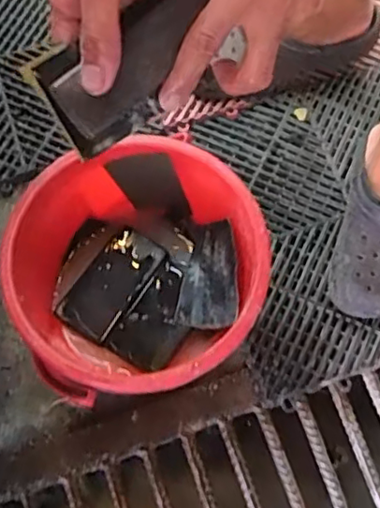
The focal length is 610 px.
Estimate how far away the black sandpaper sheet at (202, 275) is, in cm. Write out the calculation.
Edge pixels: (218, 221), (204, 330)
Real span ≈ 11.7 cm
Span in the image = sqrt((218 - 204)^2 + (330 - 221)^2) = 110 px
Depth = focal length * real span / span in the image = 610 * 11.7 / 110 = 64.9 cm
